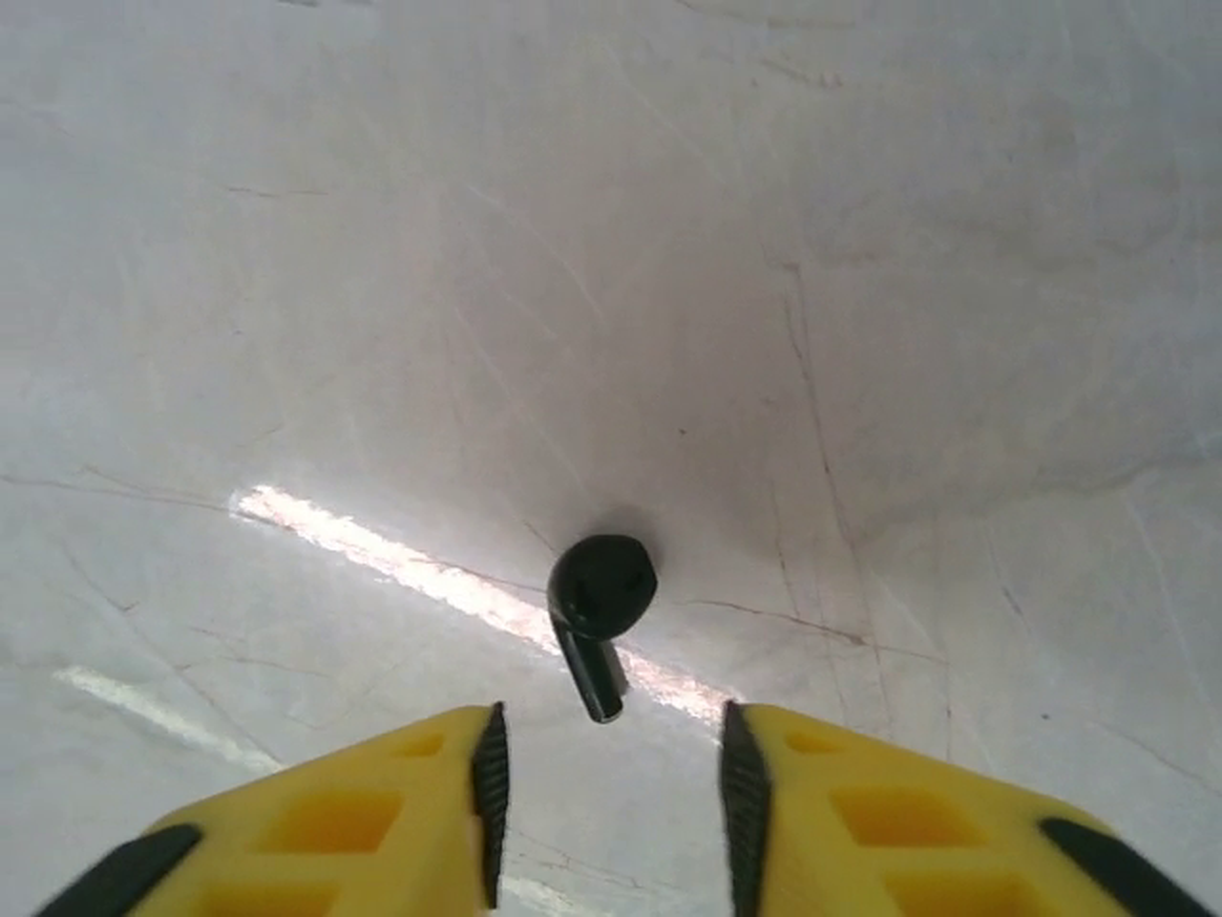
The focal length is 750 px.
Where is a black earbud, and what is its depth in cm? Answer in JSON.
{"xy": [604, 581], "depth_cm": 11.2}
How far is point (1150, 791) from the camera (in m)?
0.12
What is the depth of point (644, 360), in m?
0.11
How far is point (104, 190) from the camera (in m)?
0.12
